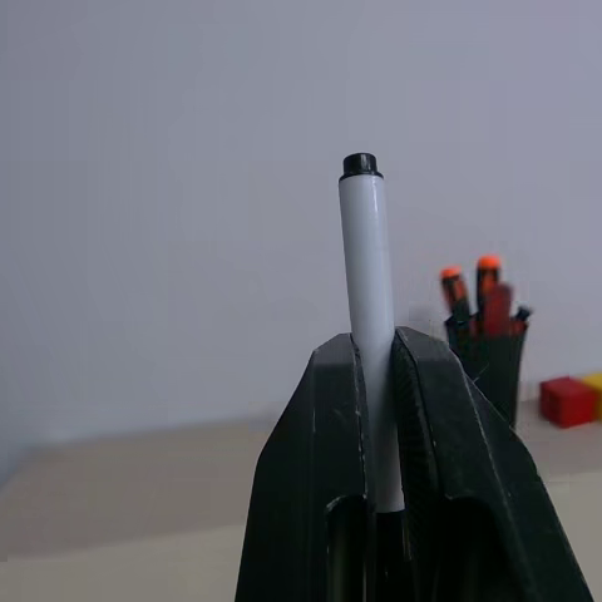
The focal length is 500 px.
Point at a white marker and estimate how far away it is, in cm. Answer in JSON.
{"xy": [363, 207], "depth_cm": 9.7}
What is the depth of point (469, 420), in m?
0.07
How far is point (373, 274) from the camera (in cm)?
9.6
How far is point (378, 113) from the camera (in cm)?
54.5
